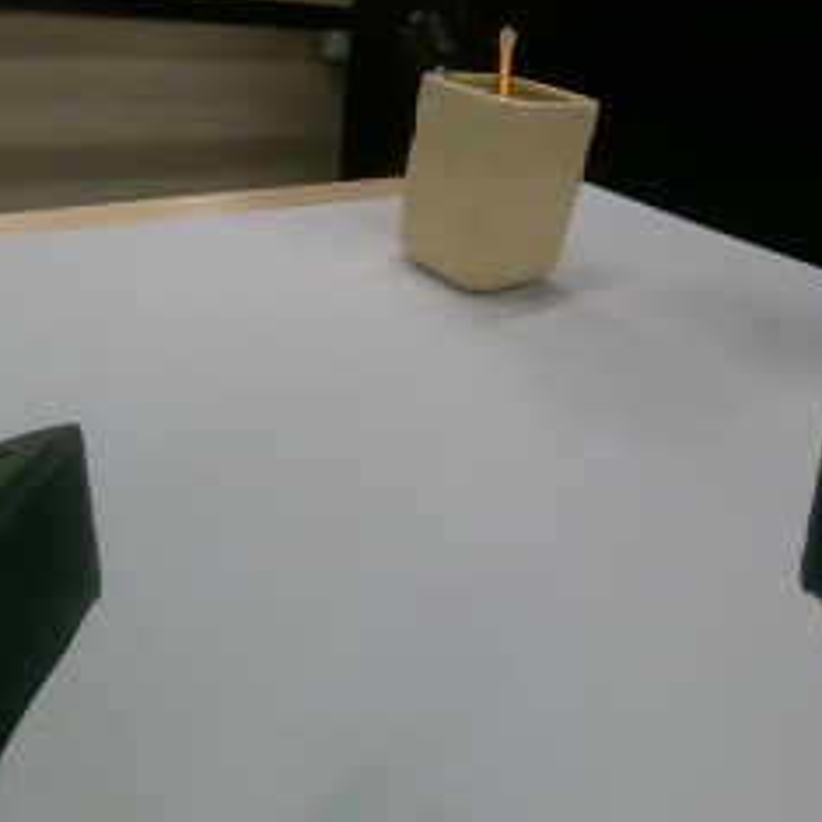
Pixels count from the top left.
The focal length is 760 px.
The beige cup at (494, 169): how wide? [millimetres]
97mm

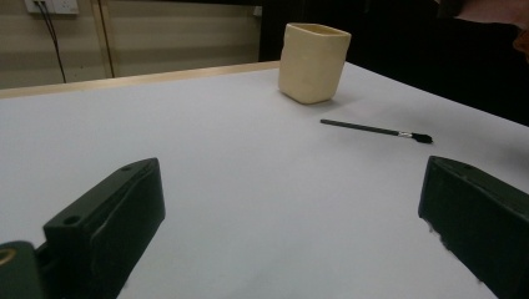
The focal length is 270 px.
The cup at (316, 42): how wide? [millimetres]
97mm

